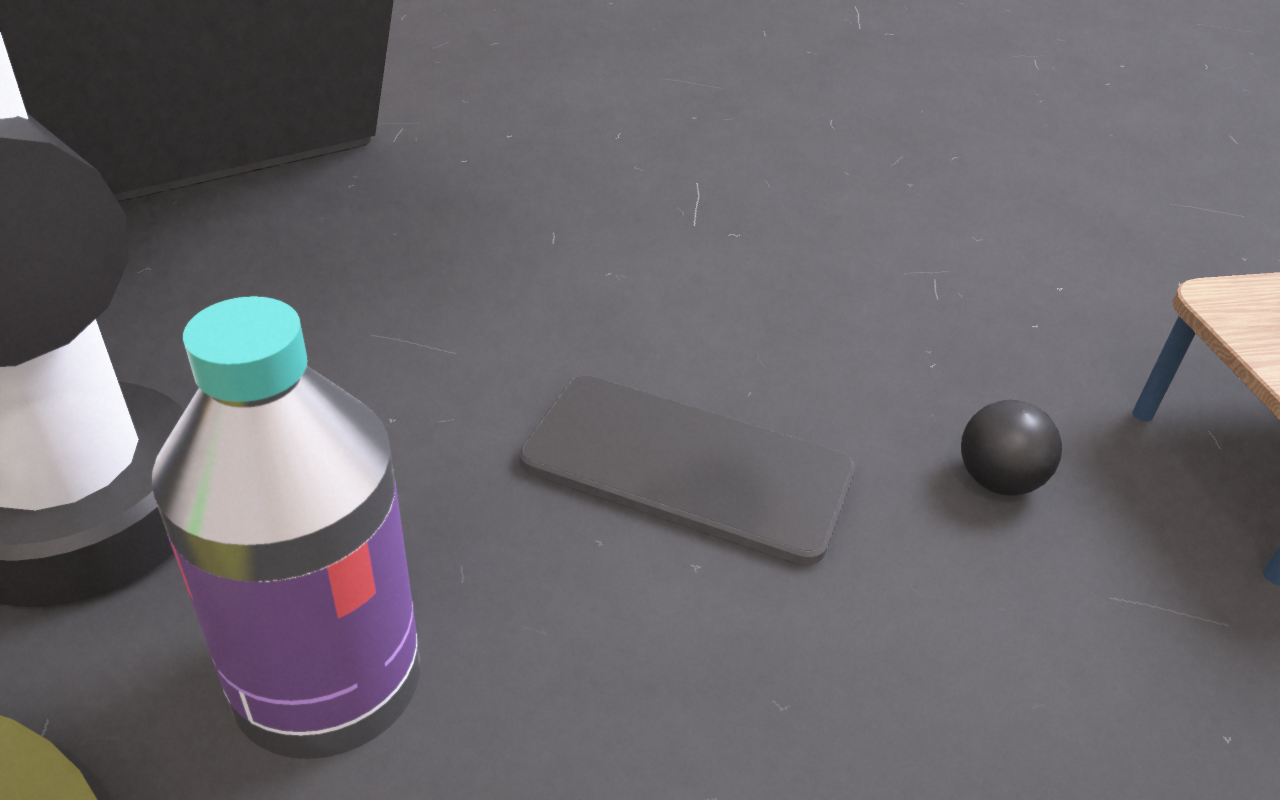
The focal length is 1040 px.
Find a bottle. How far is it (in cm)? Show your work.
Location: (288, 537)
Edges: (178, 563), (395, 487)
Apparent size = sqrt((395 - 178)**2 + (563 - 487)**2) = 230 px
Actual size ~ 6.5 cm
Distance from the camera = focal length * actual size / apparent size = 1040 * 6.5 / 230 = 29.4 cm
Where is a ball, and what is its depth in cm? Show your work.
Location: (1011, 447)
Edges: (961, 448), (1061, 448)
Apparent size = 1061 - 961 = 100 px
Actual size ~ 4.1 cm
Distance from the camera = focal length * actual size / apparent size = 1040 * 4.1 / 100 = 42.6 cm
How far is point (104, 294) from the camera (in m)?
0.35
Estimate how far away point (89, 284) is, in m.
0.34
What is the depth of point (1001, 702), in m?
0.39
